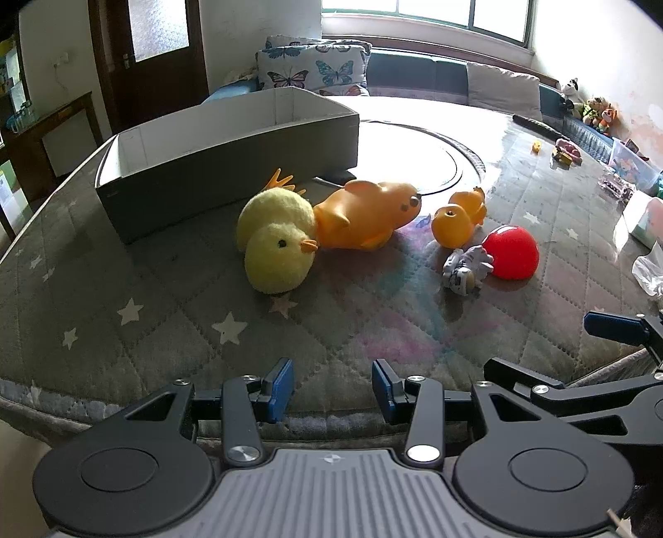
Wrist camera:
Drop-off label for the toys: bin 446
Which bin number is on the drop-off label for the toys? Bin 446
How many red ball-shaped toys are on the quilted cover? One
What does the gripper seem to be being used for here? Picking up toys
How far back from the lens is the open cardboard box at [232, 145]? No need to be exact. 0.25 meters.
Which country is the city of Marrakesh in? Marrakesh is in Morocco.
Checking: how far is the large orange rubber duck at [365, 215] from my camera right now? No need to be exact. 0.23 meters.
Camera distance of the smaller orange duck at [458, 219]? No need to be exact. 0.24 meters.
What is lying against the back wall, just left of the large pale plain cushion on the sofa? A butterfly-patterned cushion
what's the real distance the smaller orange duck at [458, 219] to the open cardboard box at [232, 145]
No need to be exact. 0.21 meters.
